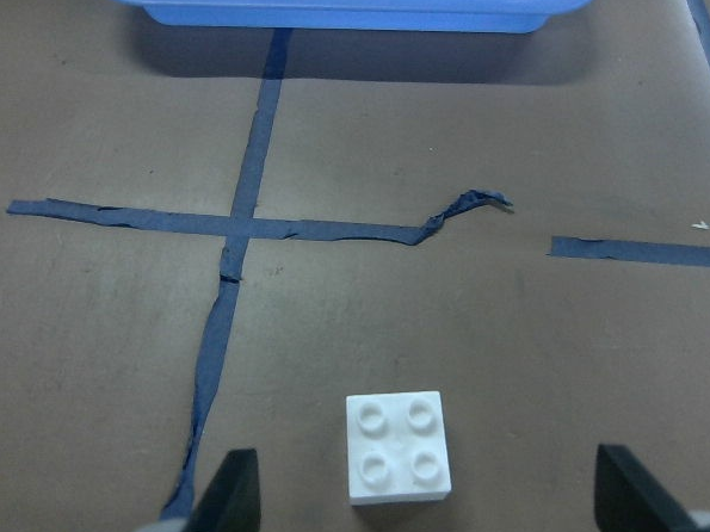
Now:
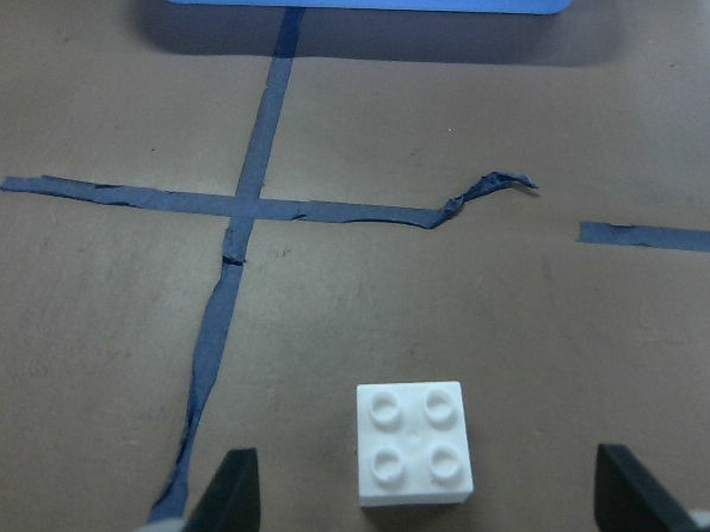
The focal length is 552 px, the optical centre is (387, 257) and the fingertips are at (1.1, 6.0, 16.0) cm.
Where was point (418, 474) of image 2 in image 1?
[402, 476]
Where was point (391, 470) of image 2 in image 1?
[378, 473]
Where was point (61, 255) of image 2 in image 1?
[68, 276]
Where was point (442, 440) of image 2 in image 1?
[423, 445]
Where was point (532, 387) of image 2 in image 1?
[506, 393]
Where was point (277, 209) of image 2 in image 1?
[270, 228]
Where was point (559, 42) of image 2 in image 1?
[533, 61]
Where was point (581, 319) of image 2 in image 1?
[551, 328]
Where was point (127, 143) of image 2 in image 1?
[126, 166]
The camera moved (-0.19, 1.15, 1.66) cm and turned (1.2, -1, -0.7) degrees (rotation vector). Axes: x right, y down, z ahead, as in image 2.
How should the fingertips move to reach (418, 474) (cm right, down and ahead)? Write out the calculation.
Same point in image 1: (402, 476)
Lens distortion: small
Without the rotation = (402, 476) rotated by (-1.2, 1, 0.7) degrees = (409, 490)
Parallax in y = 490 - 474 = 16 px
Pixels from centre = 490 - 257 = 233 px
Depth = (focal length * move down - pixels from centre * move ahead) / parallax = (552 * 1.15 - 233 * 1.66) / 16 = (634.8 - 386.78) / 16 = 248.02 / 16 = 15.5 cm
Right of the camera = (x - centre x) * depth / focal length = (418 - 387) * 15.5 / 552 = 0.9 cm
Down from the camera = (y - centre y) * depth / focal length = (474 - 257) * 15.5 / 552 = 6.1 cm
From the fingertips = (right, down, depth) - fingertips = (0.9, 6.1, 15.5) - (1.1, 6.0, 16.0) = (-0.2, 0.1, -0.5) cm
Would the fingertips close on that exact spot? yes
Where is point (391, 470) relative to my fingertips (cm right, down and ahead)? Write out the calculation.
Same point in image 1: (378, 473)
Lens distortion: small
Without the rotation = (378, 473) rotated by (-1.2, 1, 0.7) degrees = (385, 486)
Parallax in y = 486 - 470 = 16 px
Pixels from centre = 486 - 257 = 229 px
Depth = (focal length * move down - pixels from centre * move ahead) / parallax = (552 * 1.15 - 229 * 1.66) / 16 = (634.8 - 380.14) / 16 = 254.66 / 16 = 15.9 cm
Right of the camera = (x - centre x) * depth / focal length = (391 - 387) * 15.9 / 552 = 0.1 cm
Down from the camera = (y - centre y) * depth / focal length = (470 - 257) * 15.9 / 552 = 6.1 cm
From the fingertips = (right, down, depth) - fingertips = (0.1, 6.1, 15.9) - (1.1, 6.0, 16.0) = (-1.0, 0.1, -0.1) cm
Would the fingertips close on that exact spot? yes
